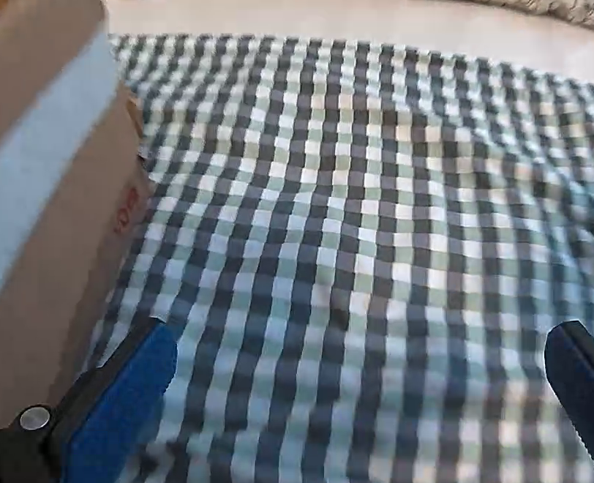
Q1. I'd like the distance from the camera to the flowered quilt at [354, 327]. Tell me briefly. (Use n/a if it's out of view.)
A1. n/a

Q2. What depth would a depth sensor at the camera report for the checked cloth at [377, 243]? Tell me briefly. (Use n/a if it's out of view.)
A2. The depth at the checked cloth at [377, 243] is 9 in.

